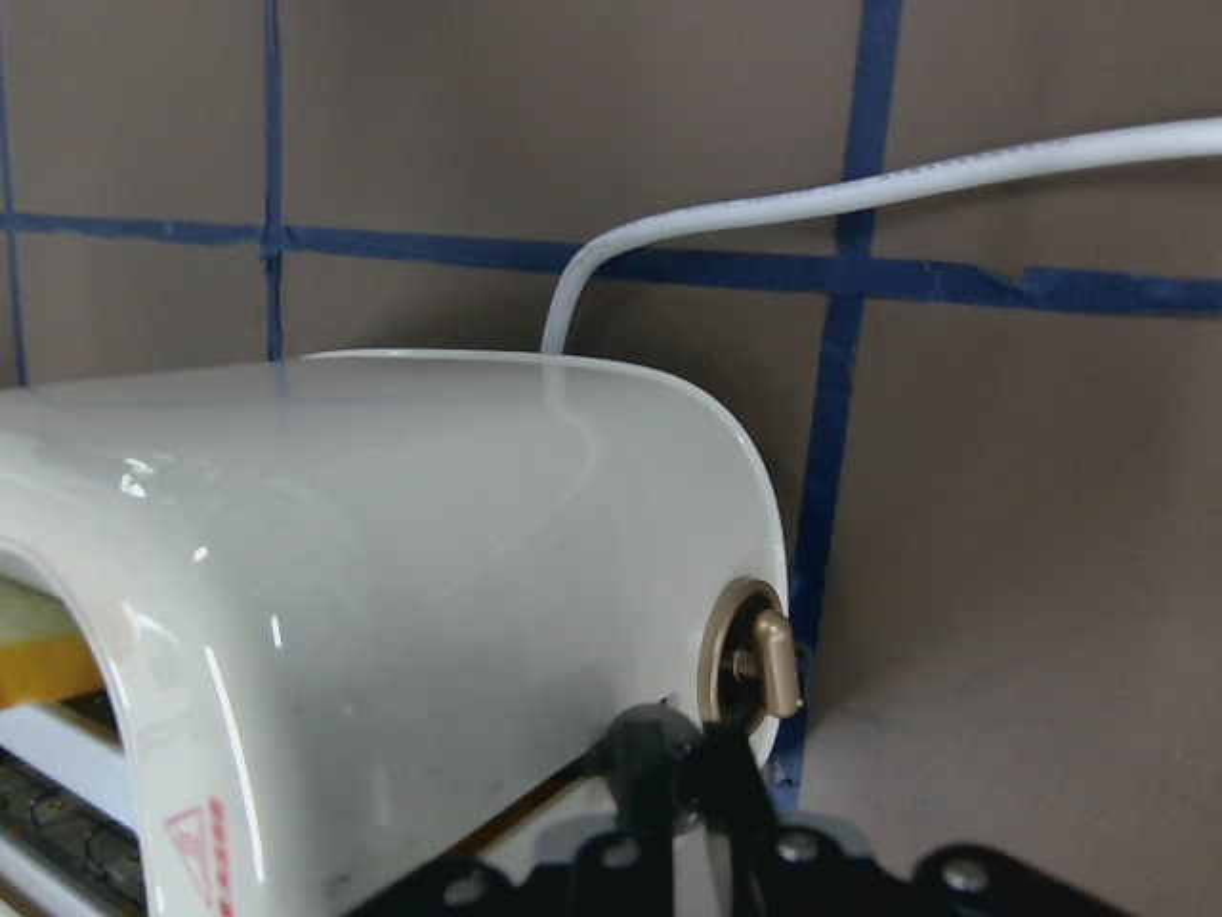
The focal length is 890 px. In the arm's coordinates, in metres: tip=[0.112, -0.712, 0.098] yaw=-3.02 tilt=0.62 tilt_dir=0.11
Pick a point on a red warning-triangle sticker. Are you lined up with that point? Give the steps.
Red warning-triangle sticker: pixel (188, 831)
Spot straight below the gripper: (872, 635)
Gap right in the picture ≈ -0.050 m
Gap up in the picture ≈ 0.004 m
Picture right, in the arm's axes = (cos(yaw), sin(yaw)) = (cos(-3.02), sin(-3.02)) = (-0.993, -0.121)
Picture up, in the arm's axes = (-sin(yaw), cos(yaw)) = (0.121, -0.993)
Move = gap right × picture right + gap up × picture up = -0.050 × (-0.993, -0.121) + 0.004 × (0.121, -0.993) = (0.050, 0.002) m
Target = tip + move = (0.112, -0.712) + (0.050, 0.002) = (0.162, -0.710) m
Length of the move = √(0.050² + 0.002²) = 0.050 m
Lined up (within 0.02 m)? 0.050 ≥ 0.02, so no
